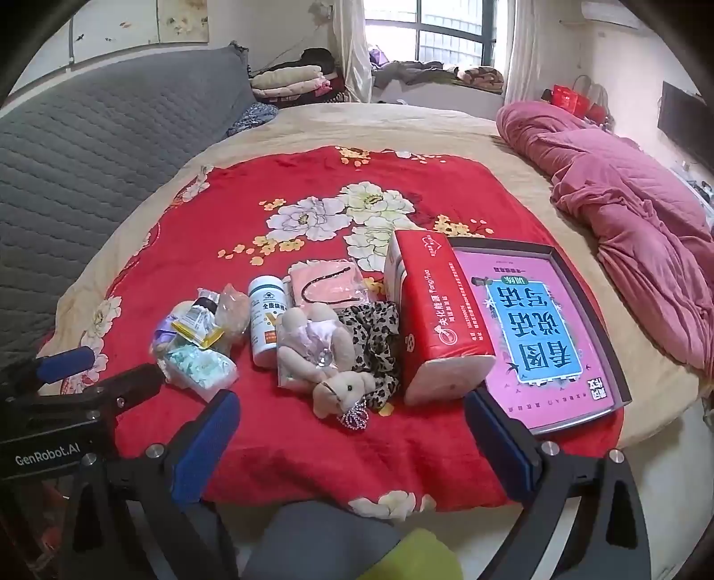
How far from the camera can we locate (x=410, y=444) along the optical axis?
22.4 cm

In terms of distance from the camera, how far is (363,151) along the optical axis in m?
0.67

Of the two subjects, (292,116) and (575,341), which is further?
(292,116)

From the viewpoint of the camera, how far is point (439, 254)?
0.944 feet

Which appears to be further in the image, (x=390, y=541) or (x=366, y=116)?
(x=366, y=116)

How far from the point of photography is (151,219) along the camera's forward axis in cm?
54.9

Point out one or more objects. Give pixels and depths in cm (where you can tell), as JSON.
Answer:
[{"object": "white plastic supplement bottle", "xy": [266, 321], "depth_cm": 29.0}, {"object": "red soft tissue pack", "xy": [438, 321], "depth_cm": 22.8}, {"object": "bear", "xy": [313, 347], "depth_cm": 23.7}, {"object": "dark rectangular tray", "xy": [598, 338]}]

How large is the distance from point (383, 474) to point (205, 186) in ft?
2.53

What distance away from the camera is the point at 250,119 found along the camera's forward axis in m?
1.17

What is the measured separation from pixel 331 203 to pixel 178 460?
52.4 cm

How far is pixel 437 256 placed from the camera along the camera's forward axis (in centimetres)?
28.5

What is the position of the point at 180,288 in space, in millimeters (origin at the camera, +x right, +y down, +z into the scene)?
(-278, -37, 372)

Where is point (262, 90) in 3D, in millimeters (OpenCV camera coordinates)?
(-638, -1534, 1356)

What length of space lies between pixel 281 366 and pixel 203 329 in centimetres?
11.3

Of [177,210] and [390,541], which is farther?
[177,210]

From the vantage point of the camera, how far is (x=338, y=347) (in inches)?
9.27

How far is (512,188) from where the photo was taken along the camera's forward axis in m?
0.62

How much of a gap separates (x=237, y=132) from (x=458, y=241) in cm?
129.3
